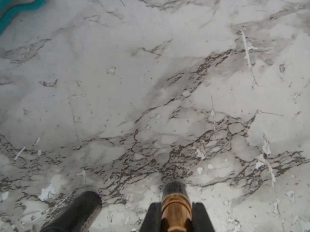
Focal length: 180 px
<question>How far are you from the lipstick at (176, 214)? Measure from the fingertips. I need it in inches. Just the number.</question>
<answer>0.2</answer>
